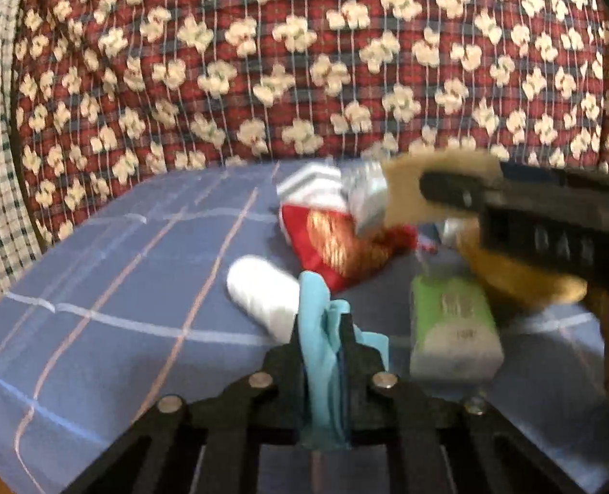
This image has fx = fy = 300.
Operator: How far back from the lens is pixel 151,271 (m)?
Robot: The depth is 0.244 m.
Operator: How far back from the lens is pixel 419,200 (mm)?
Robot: The camera is 155 mm from pixel 419,200.
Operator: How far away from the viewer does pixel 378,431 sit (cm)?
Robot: Approximately 6.4 cm.
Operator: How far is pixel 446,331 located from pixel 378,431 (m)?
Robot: Roughly 0.091 m.
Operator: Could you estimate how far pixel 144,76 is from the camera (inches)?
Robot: Roughly 18.1 in from the viewpoint.
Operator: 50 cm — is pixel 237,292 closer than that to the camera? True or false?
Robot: true
